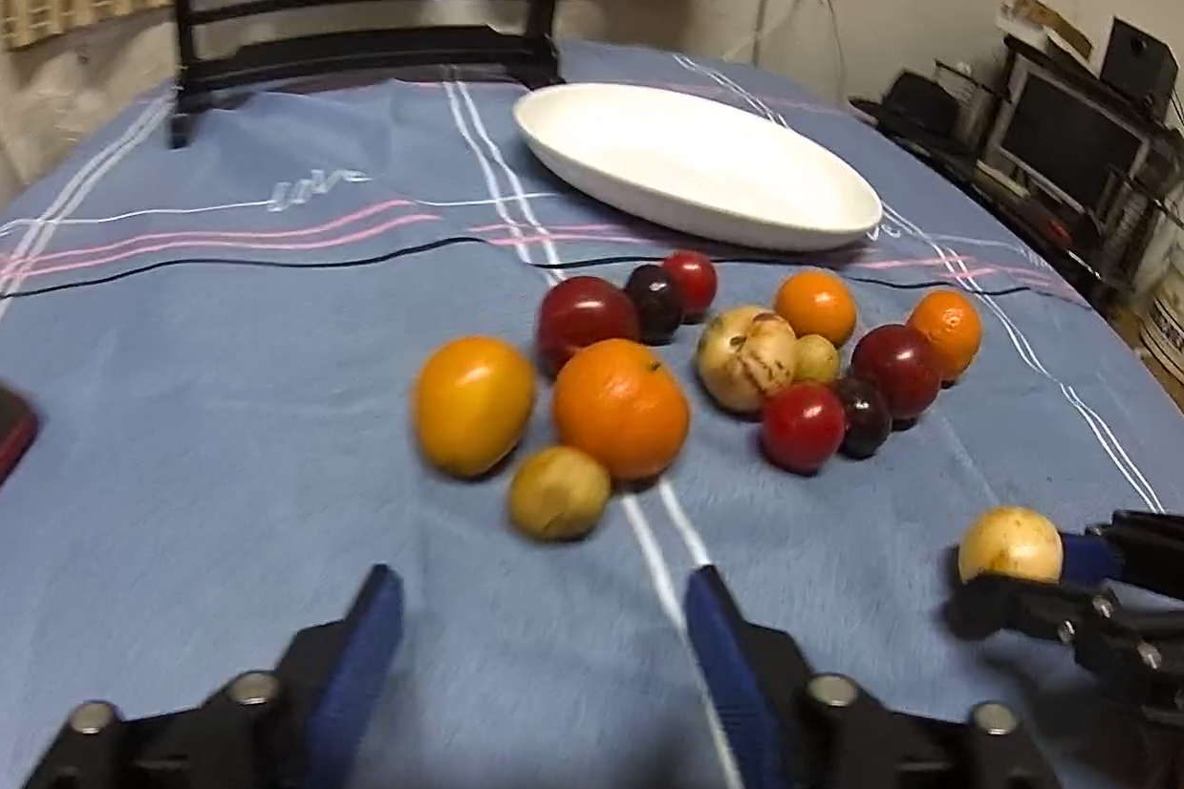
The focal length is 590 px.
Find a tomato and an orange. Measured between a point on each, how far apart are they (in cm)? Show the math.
Tomato: pixel (805, 418), depth ≈ 18.4 cm
Orange: pixel (618, 406), depth ≈ 16.8 cm
Offset in the image plane ≈ 6.7 cm
Depth offset = 18.4 - 16.8 = 1.6 cm
Total distance = sqrt(offset in the image plane^2 + depth offset^2) = sqrt(6.7^2 + 1.6^2) = 6.9 cm
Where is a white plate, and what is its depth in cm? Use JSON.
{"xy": [693, 164], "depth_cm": 39.1}
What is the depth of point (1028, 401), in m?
0.249
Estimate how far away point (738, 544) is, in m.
0.173
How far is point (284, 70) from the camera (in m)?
0.434
